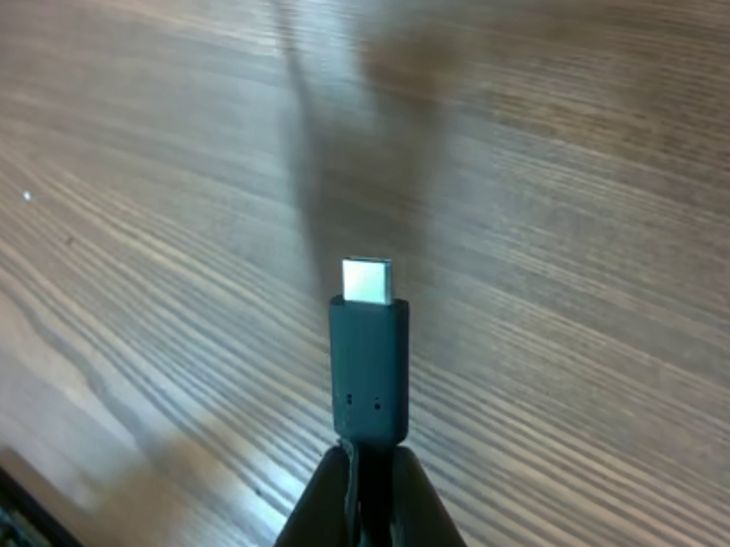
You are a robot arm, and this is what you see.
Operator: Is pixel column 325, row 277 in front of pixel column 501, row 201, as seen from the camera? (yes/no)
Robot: no
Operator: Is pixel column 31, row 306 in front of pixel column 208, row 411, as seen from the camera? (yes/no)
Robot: no
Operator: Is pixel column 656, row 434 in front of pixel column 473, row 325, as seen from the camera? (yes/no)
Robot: yes
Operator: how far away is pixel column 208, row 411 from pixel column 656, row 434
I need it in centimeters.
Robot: 24.4 cm
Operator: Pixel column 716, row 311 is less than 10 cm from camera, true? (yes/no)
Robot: no
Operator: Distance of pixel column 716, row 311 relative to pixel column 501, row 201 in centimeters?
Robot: 10.2 cm
